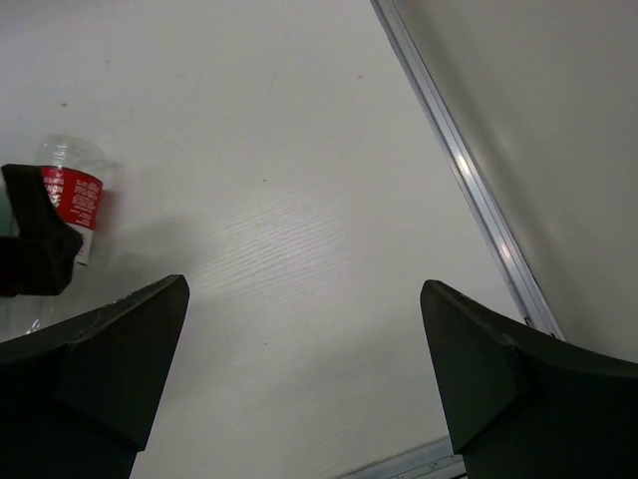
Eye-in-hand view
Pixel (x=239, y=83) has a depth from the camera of 45.2 cm.
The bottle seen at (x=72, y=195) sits 37.9 cm from the camera.
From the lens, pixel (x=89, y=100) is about 46.1 cm away.
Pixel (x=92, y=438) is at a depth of 9.0 cm.
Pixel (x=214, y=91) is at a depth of 45.2 cm.
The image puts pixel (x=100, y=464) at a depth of 9.4 cm.
